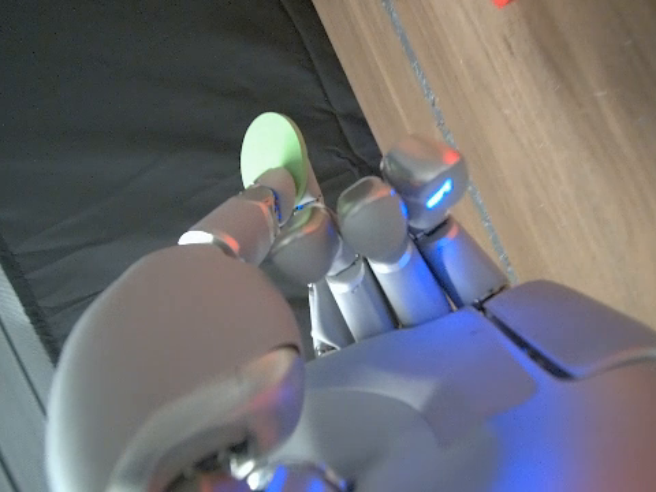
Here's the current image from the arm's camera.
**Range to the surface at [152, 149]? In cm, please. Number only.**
66.5

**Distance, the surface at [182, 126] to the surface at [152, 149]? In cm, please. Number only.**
7.9

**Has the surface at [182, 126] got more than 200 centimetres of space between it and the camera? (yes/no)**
No.

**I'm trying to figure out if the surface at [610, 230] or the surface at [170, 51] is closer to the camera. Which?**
surface at [610, 230]

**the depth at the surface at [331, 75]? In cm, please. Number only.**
64.5

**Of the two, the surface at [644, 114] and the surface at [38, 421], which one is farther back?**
surface at [38, 421]

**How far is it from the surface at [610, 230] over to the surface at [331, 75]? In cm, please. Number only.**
57.3

